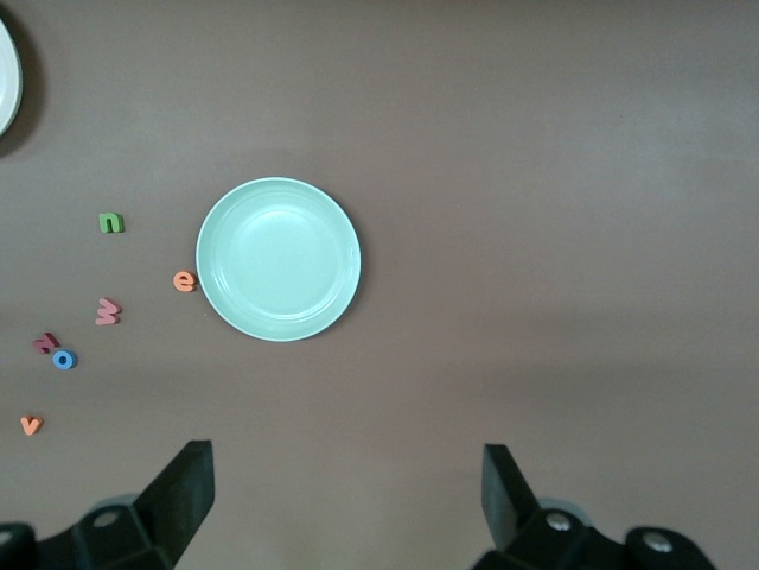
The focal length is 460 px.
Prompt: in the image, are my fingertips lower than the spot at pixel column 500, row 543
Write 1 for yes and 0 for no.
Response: 0

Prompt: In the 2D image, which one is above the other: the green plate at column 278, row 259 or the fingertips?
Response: the green plate at column 278, row 259

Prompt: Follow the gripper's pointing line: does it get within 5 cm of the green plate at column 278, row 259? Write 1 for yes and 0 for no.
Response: 0

